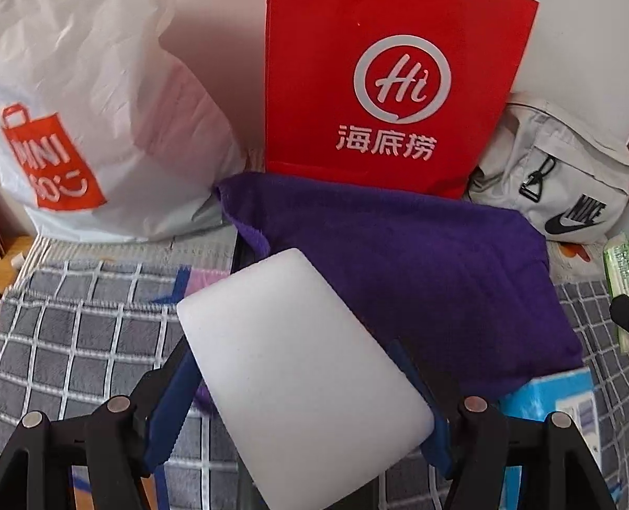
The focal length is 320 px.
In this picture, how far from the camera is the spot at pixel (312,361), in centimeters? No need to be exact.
9
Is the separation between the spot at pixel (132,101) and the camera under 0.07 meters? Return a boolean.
false
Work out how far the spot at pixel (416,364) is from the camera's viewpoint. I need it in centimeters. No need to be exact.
10
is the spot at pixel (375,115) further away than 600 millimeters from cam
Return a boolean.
false
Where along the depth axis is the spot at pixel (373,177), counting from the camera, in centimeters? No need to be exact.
32
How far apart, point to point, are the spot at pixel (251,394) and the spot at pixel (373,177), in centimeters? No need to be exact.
28
